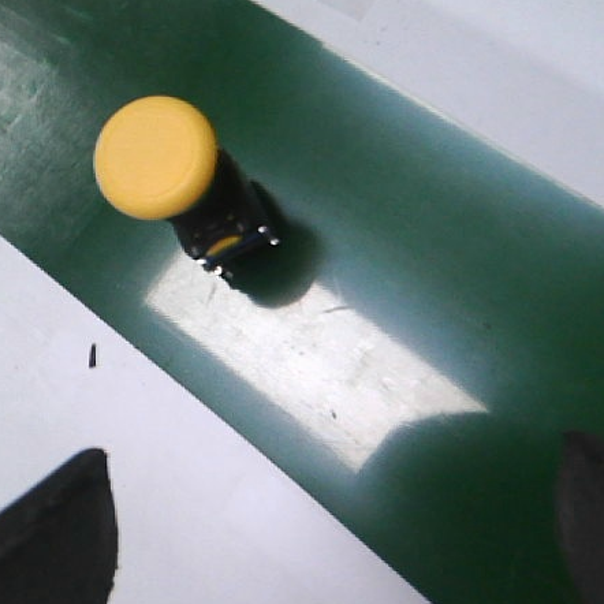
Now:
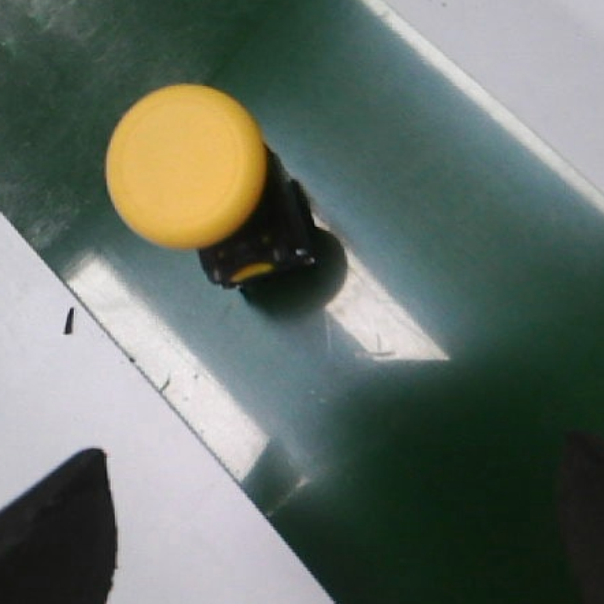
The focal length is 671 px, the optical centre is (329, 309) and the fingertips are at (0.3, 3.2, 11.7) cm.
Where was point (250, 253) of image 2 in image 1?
[219, 229]
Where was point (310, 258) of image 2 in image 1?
[274, 239]
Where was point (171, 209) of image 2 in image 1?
[145, 188]
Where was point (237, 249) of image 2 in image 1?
[208, 229]
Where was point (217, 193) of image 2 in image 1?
[179, 173]
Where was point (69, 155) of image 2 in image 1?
[66, 192]
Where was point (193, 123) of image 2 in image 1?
[158, 123]
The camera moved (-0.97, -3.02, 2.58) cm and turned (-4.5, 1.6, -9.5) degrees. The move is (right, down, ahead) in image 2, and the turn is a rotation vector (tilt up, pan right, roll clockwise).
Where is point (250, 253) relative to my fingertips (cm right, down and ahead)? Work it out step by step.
Same point in image 1: (219, 229)
Lens distortion: small
Without the rotation = (219, 229) rotated by (4.5, -1.6, 9.5) degrees = (218, 156)
Disparity in y = 156 - 253 = -97 px
Pixels from centre = 156 - 309 = -153 px
Depth = (focal length * move down - pixels from centre * move ahead) / disparity = (671 * (-3.02) - (-153) * 2.58) / (-97) = (-2026.42 - (-394.74)) / (-97) = -1631.68 / (-97) = 16.8 cm
Right of the camera = (x - centre x) * depth / focal length = (250 - 329) * 16.8 / 671 = -2.0 cm
Down from the camera = (y - centre y) * depth / focal length = (253 - 309) * 16.8 / 671 = -1.4 cm
From the fingertips = (right, down, depth) - fingertips = (-2.0, -1.4, 16.8) - (0.3, 3.2, 11.7) = (-2.3, -4.6, 5.1) cm
Between the fingers? no
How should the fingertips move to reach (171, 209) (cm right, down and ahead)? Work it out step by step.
Same point in image 1: (145, 188)
Lens distortion: small
Without the rotation = (145, 188) rotated by (4.5, -1.6, 9.5) degrees = (149, 100)
Disparity in y = 100 - 209 = -109 px
Pixels from centre = 100 - 309 = -209 px
Depth = (focal length * move down - pixels from centre * move ahead) / disparity = (671 * (-3.02) - (-209) * 2.58) / (-109) = (-2026.42 - (-539.22)) / (-109) = -1487.2 / (-109) = 13.6 cm
Right of the camera = (x - centre x) * depth / focal length = (171 - 329) * 13.6 / 671 = -3.2 cm
Down from the camera = (y - centre y) * depth / focal length = (209 - 309) * 13.6 / 671 = -2.0 cm
From the fingertips = (right, down, depth) - fingertips = (-3.2, -2.0, 13.6) - (0.3, 3.2, 11.7) = (-3.5, -5.2, 1.9) cm
Between the fingers? no
